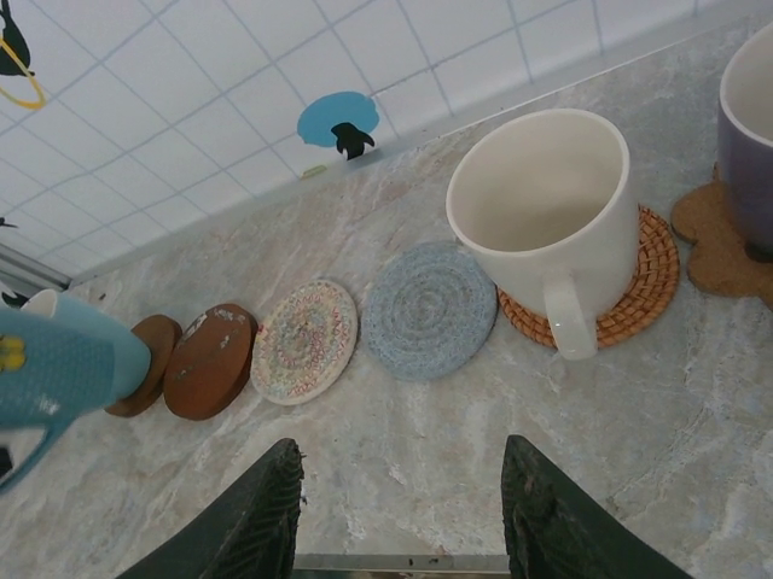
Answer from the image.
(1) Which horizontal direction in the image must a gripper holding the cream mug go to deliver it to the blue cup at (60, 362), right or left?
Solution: left
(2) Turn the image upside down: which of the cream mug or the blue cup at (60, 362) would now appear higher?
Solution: the blue cup
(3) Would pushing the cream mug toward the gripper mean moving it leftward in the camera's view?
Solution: yes
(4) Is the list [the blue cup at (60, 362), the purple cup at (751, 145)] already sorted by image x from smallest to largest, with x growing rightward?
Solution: yes
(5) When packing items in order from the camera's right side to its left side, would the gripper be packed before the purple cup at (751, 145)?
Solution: no
